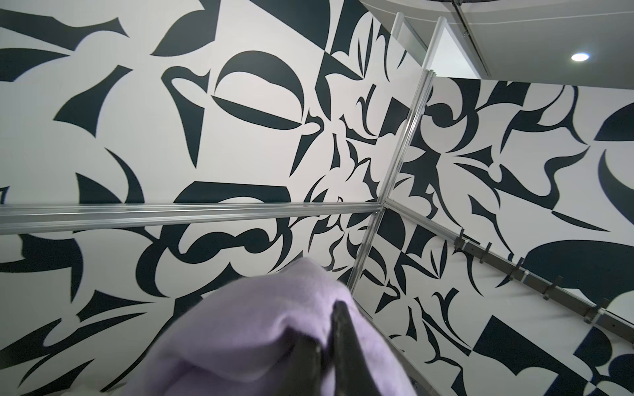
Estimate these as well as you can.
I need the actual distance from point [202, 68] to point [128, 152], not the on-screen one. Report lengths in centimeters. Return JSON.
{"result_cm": 18.6}
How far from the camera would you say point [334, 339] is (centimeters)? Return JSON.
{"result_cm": 7.3}
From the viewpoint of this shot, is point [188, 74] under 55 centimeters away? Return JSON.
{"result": true}
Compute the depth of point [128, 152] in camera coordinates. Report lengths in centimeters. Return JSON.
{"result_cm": 37.4}
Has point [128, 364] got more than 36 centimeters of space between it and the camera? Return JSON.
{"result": true}
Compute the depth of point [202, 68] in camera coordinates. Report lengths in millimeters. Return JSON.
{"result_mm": 396}
